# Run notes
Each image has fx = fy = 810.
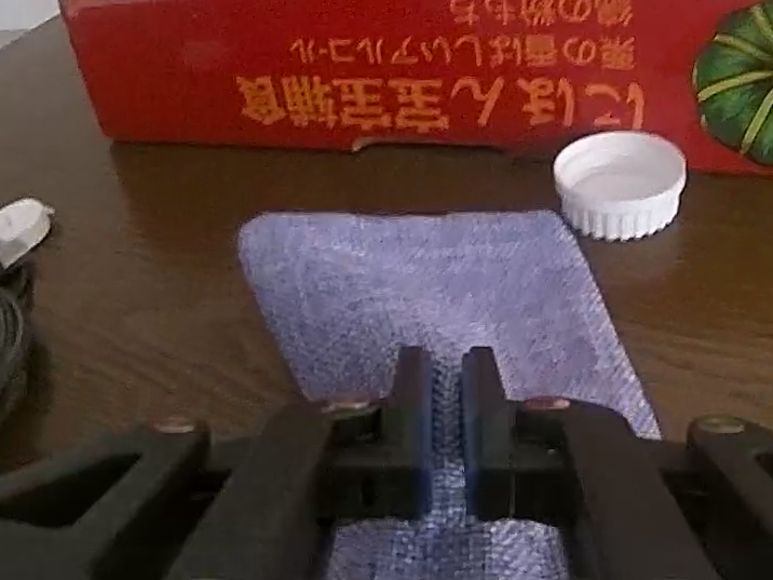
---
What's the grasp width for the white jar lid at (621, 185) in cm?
~4.0 cm.
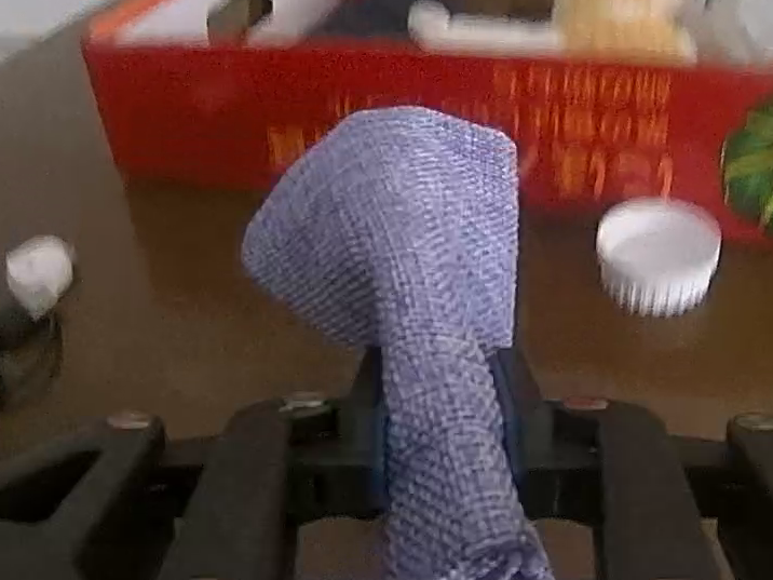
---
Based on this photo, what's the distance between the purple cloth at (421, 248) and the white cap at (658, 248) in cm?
~13.8 cm.
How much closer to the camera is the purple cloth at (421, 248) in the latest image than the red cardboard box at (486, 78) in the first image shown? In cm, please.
12.6 cm.
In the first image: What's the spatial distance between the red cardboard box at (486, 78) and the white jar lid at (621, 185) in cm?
~5.9 cm.
